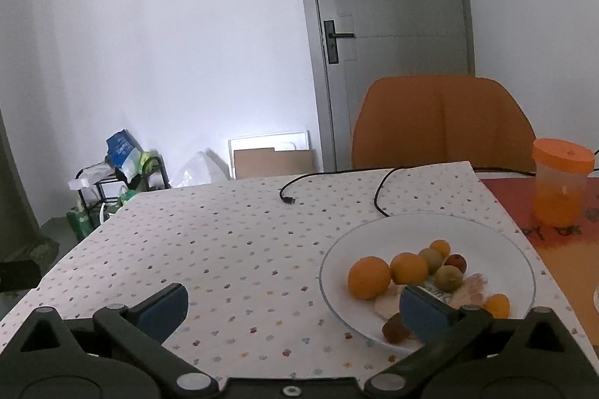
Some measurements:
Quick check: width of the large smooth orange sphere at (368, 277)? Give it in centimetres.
4.0 centimetres.
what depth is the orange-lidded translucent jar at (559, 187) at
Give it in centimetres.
33.6 centimetres.
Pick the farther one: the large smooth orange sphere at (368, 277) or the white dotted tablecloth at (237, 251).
The white dotted tablecloth.
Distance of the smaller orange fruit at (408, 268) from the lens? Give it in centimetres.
29.4 centimetres.
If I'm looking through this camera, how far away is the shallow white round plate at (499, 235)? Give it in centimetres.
30.5 centimetres.
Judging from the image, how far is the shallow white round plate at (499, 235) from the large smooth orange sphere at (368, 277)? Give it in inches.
6.2 inches.
